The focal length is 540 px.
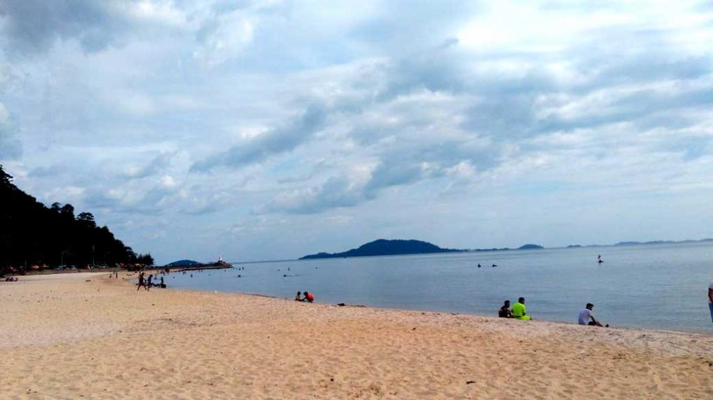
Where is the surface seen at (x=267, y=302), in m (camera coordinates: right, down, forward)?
(-4.50, 5.22, 27.52)

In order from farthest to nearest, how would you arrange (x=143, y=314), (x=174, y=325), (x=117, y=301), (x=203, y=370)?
1. (x=117, y=301)
2. (x=143, y=314)
3. (x=174, y=325)
4. (x=203, y=370)

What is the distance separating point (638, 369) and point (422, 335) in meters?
5.39

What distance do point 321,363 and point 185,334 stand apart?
5.35 metres

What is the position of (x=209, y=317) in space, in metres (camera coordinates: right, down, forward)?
(-5.30, 4.25, 19.61)

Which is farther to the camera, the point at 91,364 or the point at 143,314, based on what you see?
the point at 143,314

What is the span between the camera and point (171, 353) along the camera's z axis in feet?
38.0

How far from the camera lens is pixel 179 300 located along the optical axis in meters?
29.2

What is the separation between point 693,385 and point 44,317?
19490 mm

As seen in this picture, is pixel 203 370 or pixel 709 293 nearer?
pixel 203 370

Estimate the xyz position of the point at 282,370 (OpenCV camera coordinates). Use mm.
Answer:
(-1378, 3170, 10086)

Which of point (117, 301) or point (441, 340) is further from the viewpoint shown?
point (117, 301)

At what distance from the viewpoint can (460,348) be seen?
40.1 ft

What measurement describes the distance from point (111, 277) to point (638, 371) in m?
69.6

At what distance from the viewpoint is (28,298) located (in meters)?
28.8

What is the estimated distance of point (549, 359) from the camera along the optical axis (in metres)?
10.9

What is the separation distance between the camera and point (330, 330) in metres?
15.3

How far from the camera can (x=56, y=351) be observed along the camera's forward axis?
1186 cm

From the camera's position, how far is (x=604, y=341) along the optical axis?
13.0 metres

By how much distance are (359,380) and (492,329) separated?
7.26 meters

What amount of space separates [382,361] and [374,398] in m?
2.64

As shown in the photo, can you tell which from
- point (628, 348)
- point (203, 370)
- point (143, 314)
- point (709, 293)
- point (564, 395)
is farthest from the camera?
point (143, 314)

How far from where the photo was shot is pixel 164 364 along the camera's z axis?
10484mm
